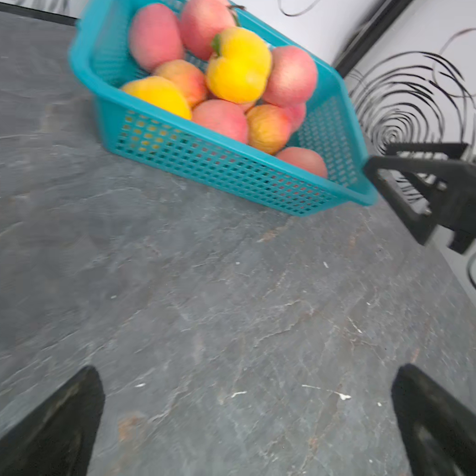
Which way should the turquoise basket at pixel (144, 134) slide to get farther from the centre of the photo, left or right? Left
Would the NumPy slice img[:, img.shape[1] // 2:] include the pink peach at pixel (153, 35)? No
